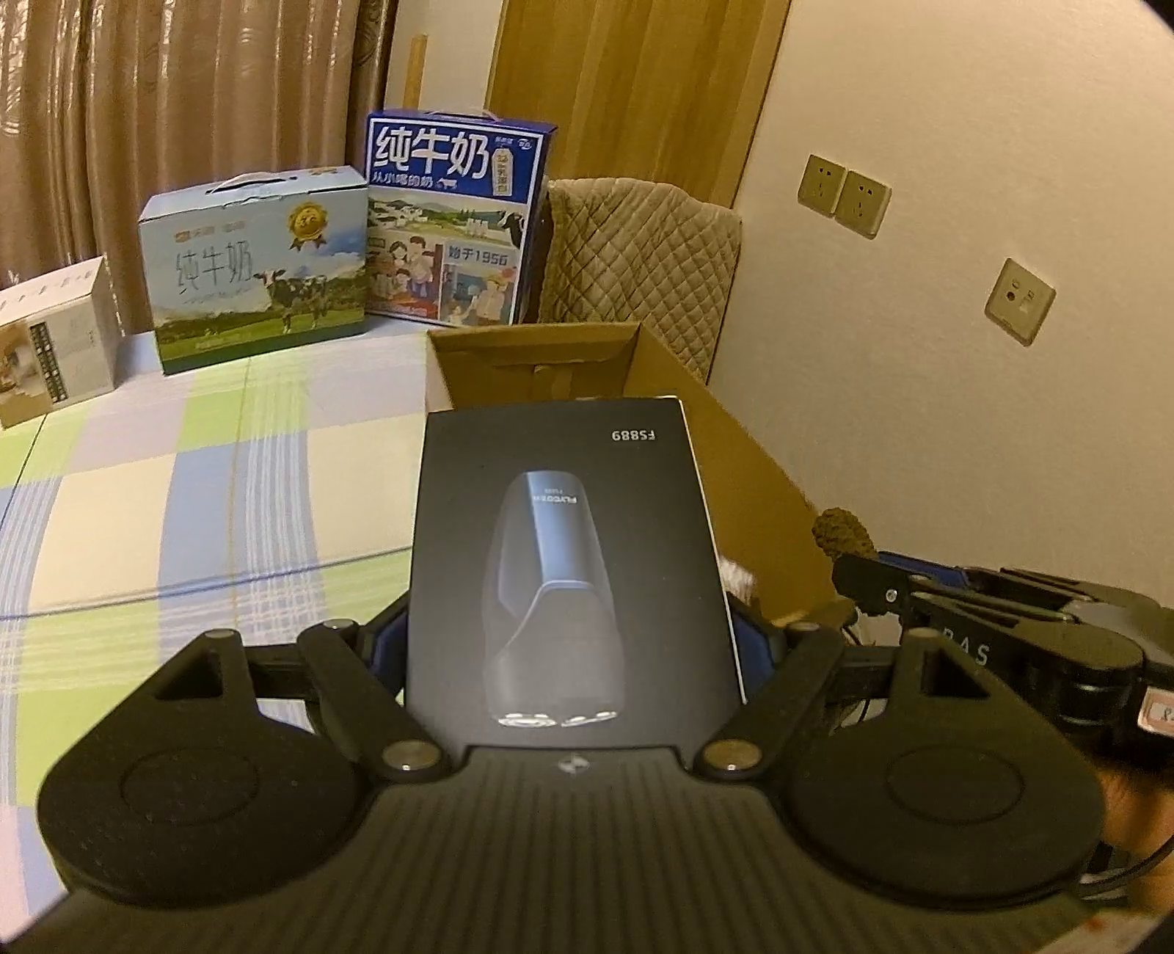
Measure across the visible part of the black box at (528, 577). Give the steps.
Real size ≈ 7.5 cm
Edge pixels: (412, 576), (720, 580)
Apparent size = √((720 − 412)² + (580 − 576)²) = 308 px
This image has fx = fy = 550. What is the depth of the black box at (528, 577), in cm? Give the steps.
Distance = focal length × real size / apparent size = 550 × 7.5 / 308 = 13.4 cm
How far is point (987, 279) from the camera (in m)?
0.547
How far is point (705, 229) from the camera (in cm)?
86.8
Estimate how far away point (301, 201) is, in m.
0.498
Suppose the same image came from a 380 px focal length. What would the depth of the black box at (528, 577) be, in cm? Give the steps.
Distance = focal length × real size / apparent size = 380 × 7.5 / 308 = 9.3 cm
